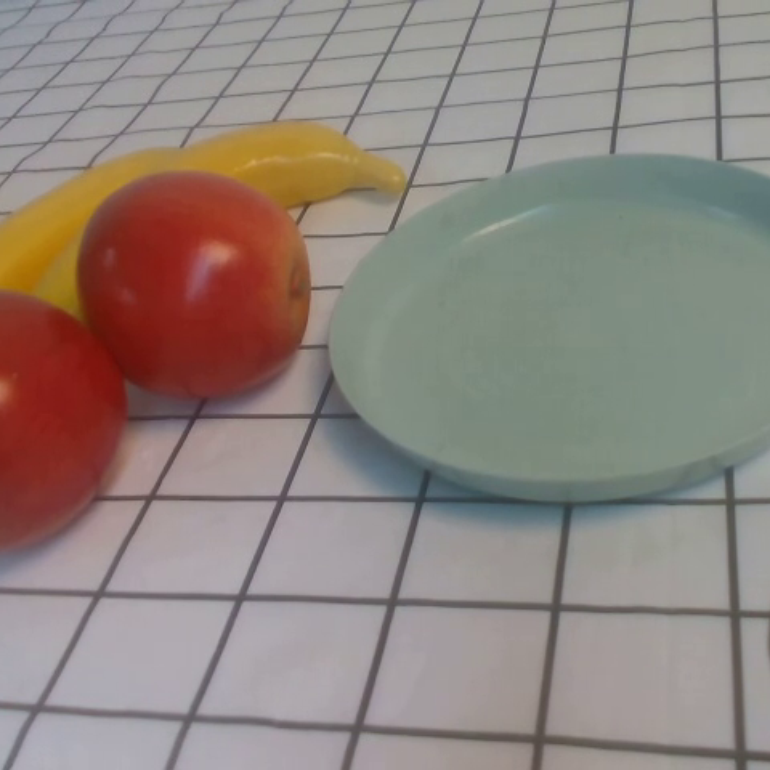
### I'm wondering whether the red apple at (193, 265) is less wide than 5 cm.
(A) Yes
(B) No
(B)

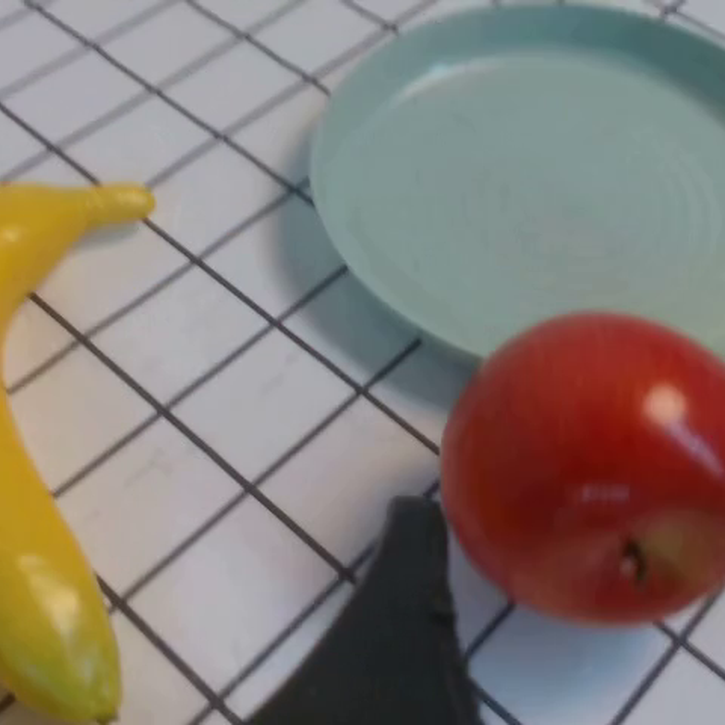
### I'm wondering whether the apple at (610, 464) is less wide than 10 cm.
(A) No
(B) Yes
(B)

